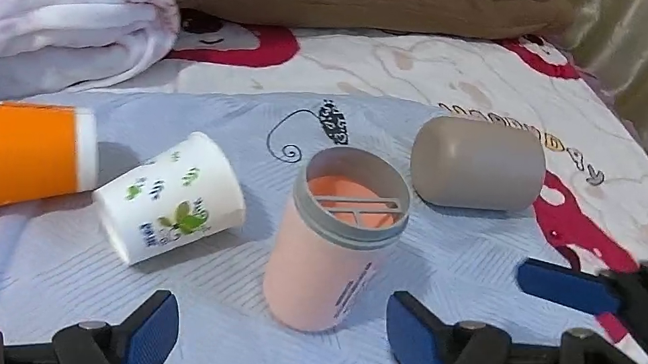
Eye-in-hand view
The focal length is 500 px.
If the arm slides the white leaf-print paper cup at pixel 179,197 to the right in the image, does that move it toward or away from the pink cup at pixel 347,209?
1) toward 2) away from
1
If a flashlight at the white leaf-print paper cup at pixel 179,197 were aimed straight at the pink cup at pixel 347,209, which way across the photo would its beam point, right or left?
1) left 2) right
2
